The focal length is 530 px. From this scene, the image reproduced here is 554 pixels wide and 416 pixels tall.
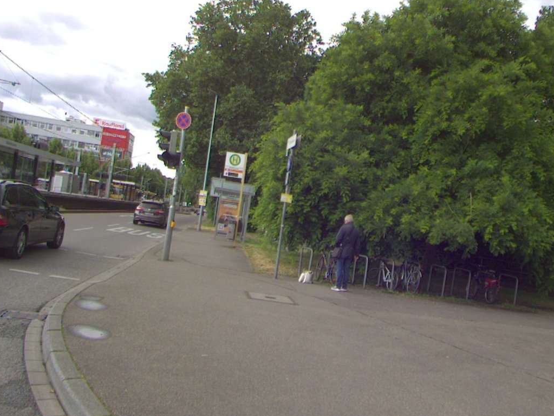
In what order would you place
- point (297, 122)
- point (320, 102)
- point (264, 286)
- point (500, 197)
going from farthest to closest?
1. point (320, 102)
2. point (297, 122)
3. point (500, 197)
4. point (264, 286)

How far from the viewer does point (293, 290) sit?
11.6 meters

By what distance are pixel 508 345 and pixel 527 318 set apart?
4.49m

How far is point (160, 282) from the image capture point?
1046 centimetres

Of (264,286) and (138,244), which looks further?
(138,244)

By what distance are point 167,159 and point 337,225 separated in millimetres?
5079

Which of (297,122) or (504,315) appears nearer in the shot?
(504,315)

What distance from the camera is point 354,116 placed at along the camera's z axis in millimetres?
16348

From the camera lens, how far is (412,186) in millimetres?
14269

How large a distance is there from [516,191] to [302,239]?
6042 mm

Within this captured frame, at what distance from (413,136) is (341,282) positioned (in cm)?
592

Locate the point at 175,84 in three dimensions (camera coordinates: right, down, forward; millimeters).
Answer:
(-8799, -10430, 47744)

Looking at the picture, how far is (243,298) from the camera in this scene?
9.56 metres

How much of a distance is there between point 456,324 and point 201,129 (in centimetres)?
3926

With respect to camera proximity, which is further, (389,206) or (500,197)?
(389,206)

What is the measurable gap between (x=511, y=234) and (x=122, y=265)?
9600 millimetres

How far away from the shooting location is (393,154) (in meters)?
16.5

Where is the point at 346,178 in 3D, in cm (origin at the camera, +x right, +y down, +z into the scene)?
(210, -84, 1595)

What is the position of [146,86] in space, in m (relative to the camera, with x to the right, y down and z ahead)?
(-12.13, -10.95, 51.19)

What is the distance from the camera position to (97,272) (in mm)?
10925

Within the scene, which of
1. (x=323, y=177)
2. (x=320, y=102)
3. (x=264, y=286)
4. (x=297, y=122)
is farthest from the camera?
(x=320, y=102)

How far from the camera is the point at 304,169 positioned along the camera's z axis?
15.3 metres

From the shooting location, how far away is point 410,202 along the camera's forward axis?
14771 millimetres
